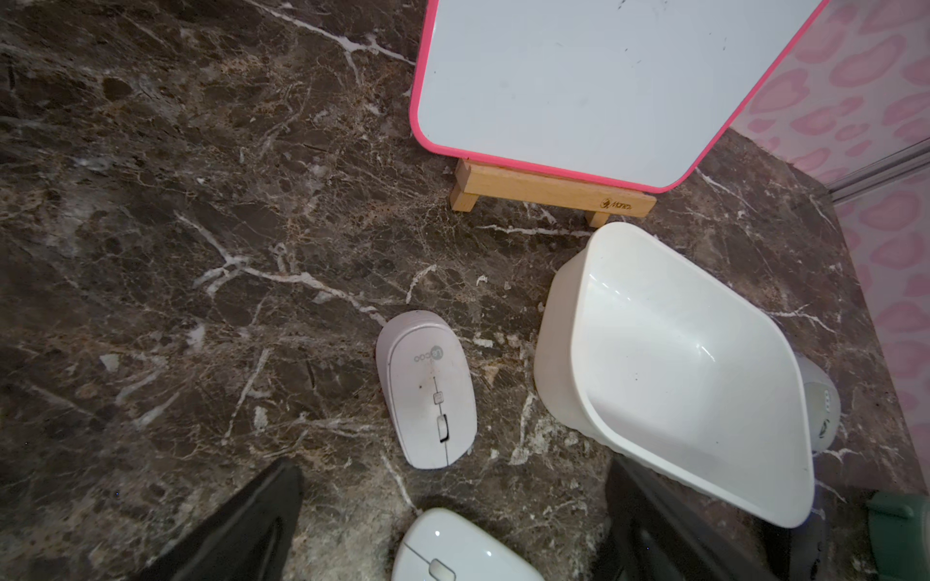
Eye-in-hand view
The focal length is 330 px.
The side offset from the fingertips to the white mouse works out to 0.017 metres left.
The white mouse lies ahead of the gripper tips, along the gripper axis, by 0.095 metres.
